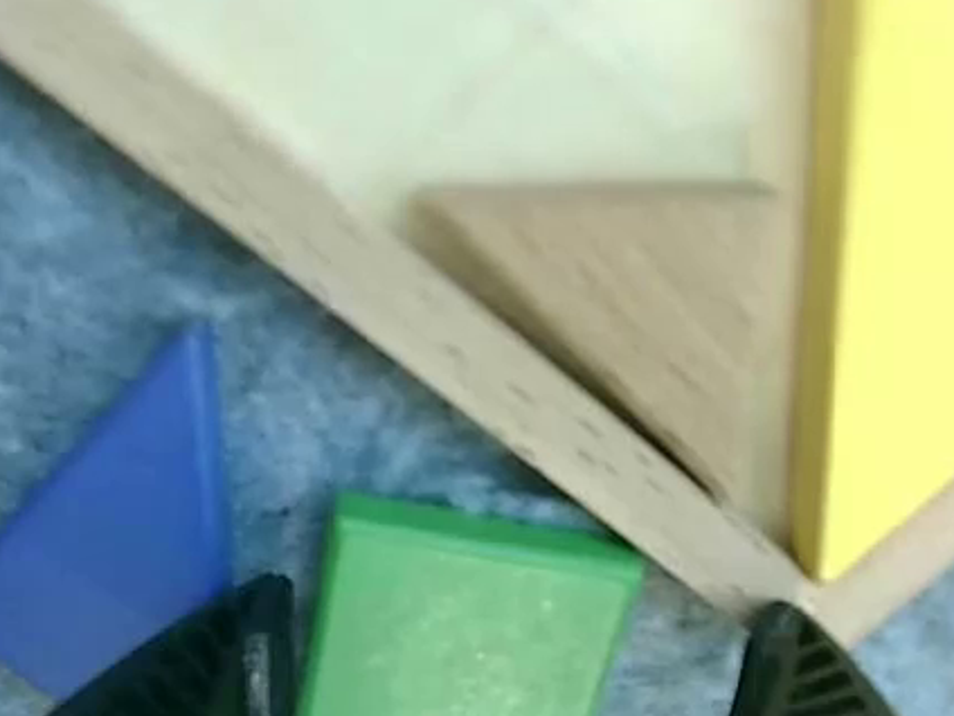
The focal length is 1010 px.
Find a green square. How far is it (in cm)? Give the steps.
Position in the image: (469, 631)
Opposite edges: (317, 625), (605, 676)
Size in the image = √((605 − 317)² + (676 − 625)²) = 292 px
True size ≈ 3.4 cm
Distance from the camera = focal length × true size ÷ size in the image = 1010 × 3.4 ÷ 292 = 11.8 cm
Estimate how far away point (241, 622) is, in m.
0.109
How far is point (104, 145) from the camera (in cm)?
10.5
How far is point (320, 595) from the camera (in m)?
0.115
